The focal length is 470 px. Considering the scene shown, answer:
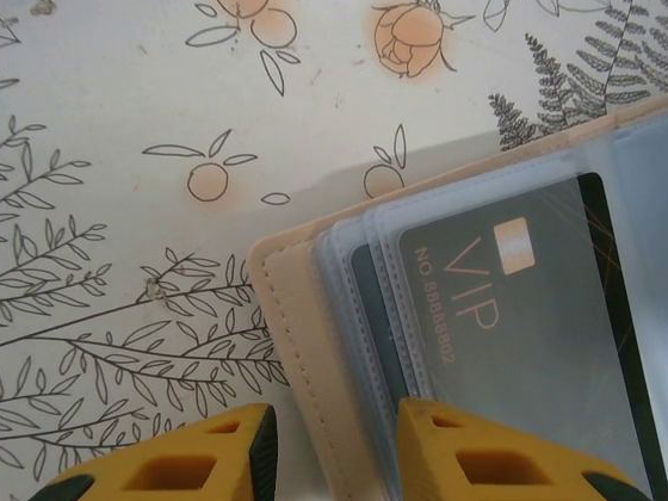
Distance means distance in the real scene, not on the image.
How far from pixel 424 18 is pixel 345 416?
93 millimetres

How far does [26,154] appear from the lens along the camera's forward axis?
0.089 meters

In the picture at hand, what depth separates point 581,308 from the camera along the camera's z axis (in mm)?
108

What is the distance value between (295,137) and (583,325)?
0.257ft

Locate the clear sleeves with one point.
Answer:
[362, 261]

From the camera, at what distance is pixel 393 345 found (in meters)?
0.098

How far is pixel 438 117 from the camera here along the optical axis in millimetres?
113

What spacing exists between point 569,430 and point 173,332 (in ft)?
0.304

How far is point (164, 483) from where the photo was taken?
2.82 inches

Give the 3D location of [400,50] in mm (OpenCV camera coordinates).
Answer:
(16, -47, 110)

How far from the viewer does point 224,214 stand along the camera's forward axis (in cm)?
9.9

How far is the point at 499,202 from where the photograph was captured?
0.334 ft

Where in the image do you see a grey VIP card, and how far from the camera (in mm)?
[523,333], 104 mm

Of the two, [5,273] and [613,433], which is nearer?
[5,273]

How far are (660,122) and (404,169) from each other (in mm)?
70

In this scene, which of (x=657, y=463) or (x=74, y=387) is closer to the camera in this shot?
(x=74, y=387)

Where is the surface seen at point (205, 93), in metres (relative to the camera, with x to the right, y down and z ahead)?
(-0.027, -0.033, 0.098)

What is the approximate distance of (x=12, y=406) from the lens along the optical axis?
0.291ft
